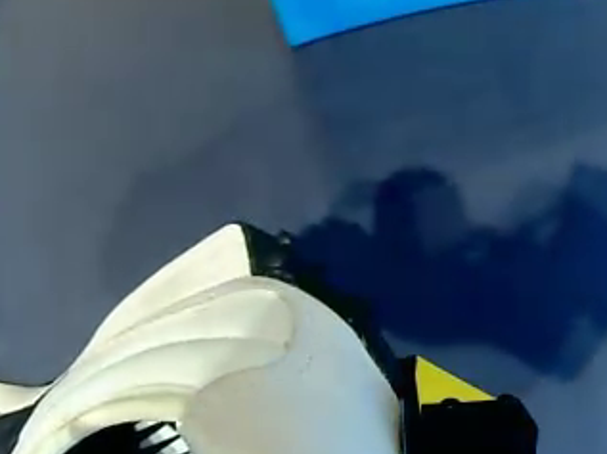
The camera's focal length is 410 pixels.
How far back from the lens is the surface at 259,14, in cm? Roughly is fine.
32
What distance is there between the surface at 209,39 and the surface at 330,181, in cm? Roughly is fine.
17
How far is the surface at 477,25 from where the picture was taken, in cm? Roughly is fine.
29
